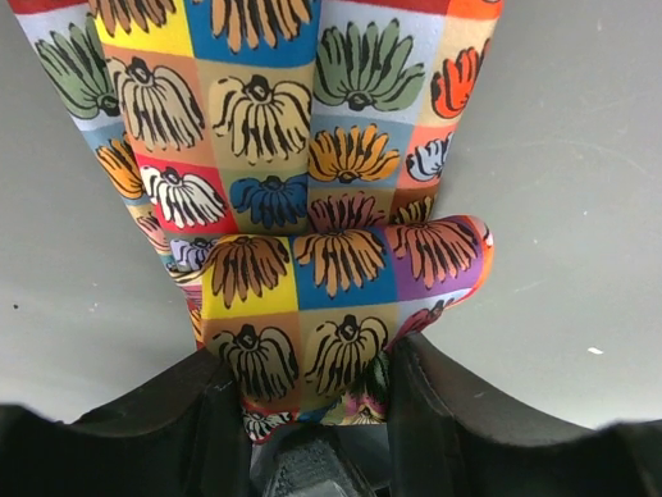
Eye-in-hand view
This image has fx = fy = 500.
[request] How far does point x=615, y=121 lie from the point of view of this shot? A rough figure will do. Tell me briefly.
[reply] From the lens, point x=615, y=121 is about 98 millimeters away.
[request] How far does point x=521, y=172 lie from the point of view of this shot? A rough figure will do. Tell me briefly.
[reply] From the lens, point x=521, y=172 is about 110 millimeters away.
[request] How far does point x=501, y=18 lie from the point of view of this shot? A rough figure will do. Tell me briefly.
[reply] From the lens, point x=501, y=18 is about 80 millimeters away.
